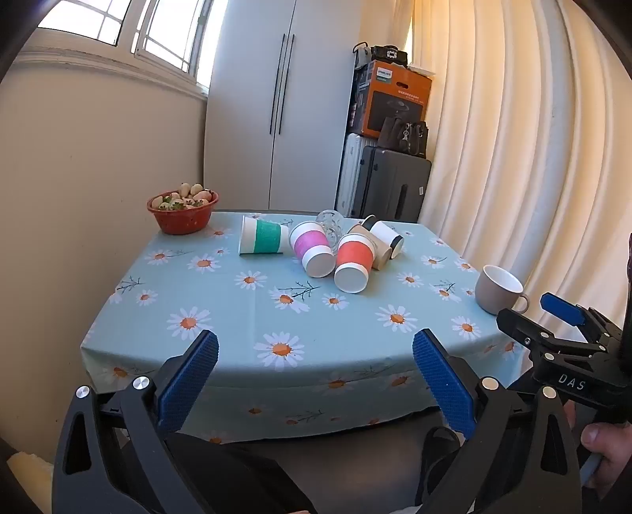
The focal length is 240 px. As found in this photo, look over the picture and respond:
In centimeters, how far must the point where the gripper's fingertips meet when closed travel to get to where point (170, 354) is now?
22.4

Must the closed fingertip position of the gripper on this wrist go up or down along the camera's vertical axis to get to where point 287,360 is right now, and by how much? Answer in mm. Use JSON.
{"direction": "down", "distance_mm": 78}

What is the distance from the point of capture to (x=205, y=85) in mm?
1244

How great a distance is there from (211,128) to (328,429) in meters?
1.796

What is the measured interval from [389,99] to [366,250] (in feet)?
4.477

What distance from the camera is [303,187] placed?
1.772 meters

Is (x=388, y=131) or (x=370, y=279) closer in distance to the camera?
(x=370, y=279)

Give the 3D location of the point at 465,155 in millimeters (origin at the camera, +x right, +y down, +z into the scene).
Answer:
(785, -575, 1020)

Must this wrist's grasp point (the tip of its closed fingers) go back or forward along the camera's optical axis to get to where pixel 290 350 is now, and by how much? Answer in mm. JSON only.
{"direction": "forward", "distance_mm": 156}

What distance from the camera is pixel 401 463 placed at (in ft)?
1.524

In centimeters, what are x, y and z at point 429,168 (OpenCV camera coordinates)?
(68.3, -58.7, 129.6)

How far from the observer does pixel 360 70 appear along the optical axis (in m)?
1.289

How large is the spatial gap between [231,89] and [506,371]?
1.969 m

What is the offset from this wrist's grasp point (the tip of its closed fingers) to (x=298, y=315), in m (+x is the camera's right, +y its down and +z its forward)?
(-0.026, 0.038, 0.215)

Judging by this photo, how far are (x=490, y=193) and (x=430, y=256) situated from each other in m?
0.691

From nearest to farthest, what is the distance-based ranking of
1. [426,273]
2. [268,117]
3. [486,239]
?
[426,273]
[486,239]
[268,117]

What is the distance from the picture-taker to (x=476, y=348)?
336 mm

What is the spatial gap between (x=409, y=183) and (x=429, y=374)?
143.9cm

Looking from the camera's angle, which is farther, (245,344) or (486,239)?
(486,239)

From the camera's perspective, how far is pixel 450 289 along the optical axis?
45.5 cm

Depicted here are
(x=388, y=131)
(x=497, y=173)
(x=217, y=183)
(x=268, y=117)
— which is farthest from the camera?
(x=217, y=183)

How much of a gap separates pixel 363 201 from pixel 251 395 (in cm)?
141.0

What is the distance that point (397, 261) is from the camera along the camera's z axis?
1.732ft

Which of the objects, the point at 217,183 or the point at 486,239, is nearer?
the point at 486,239

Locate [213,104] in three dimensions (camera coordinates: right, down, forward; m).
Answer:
(-0.717, -1.110, 1.312)

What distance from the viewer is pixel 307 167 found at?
5.570ft

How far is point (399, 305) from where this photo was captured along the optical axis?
39.2 cm
